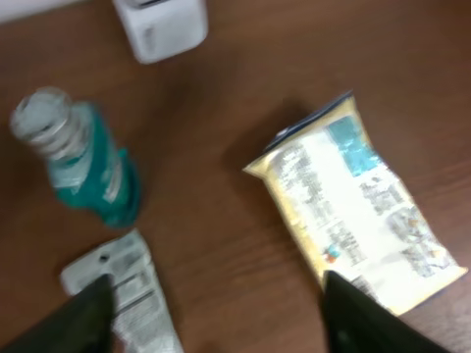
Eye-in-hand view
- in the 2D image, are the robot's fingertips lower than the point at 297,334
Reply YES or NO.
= NO.
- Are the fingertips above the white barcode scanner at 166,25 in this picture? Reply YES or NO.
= NO.
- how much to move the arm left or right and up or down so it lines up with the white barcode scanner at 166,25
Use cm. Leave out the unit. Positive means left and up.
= (6.2, 6.8)
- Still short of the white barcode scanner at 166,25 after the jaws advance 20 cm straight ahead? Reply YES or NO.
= YES.
